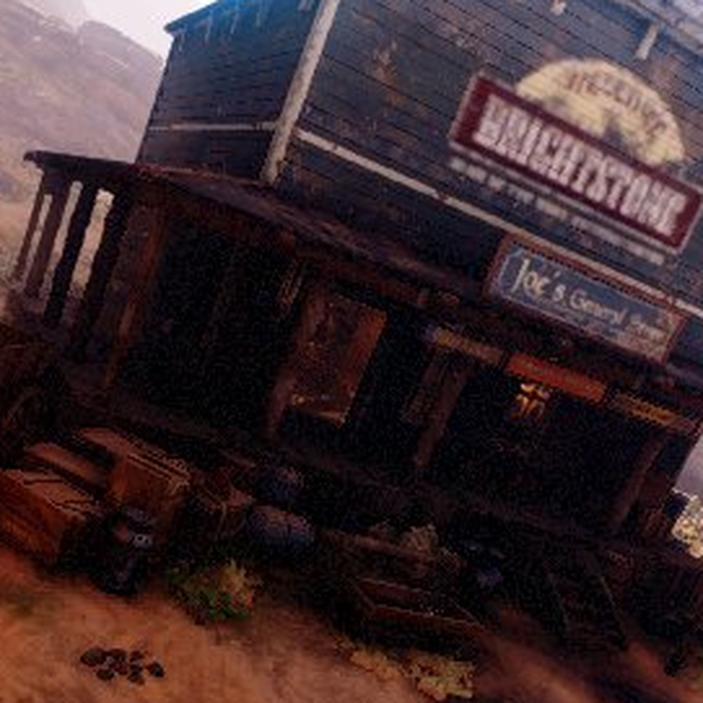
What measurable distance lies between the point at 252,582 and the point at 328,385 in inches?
322

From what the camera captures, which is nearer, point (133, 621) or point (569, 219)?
point (133, 621)

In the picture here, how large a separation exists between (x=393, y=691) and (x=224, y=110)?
10.1 metres

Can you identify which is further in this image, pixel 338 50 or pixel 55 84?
pixel 55 84

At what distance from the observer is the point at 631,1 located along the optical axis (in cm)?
1383

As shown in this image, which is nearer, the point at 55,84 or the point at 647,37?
the point at 647,37

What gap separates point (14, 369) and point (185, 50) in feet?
36.8

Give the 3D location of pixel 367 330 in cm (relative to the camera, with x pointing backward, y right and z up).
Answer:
(-1679, 18, 32)

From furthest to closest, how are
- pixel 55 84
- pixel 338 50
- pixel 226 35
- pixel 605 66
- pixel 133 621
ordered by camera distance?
1. pixel 55 84
2. pixel 226 35
3. pixel 605 66
4. pixel 338 50
5. pixel 133 621

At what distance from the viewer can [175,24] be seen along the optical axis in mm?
18010

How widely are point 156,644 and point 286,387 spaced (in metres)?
4.62

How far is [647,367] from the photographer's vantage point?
12.9 meters

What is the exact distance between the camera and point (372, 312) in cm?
1676

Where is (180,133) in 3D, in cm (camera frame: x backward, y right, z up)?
(-1630, -339, 409)

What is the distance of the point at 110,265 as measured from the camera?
11665 mm

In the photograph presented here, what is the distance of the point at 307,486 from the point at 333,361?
19.9 feet

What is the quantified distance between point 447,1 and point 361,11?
1303mm

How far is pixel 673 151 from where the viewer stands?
15059 mm

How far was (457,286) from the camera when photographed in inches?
457

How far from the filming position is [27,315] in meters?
15.0

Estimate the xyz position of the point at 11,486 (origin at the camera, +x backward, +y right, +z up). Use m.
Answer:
(-7.42, -3.26, -1.28)

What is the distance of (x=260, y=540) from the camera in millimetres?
9414

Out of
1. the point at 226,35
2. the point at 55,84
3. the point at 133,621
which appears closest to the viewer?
the point at 133,621
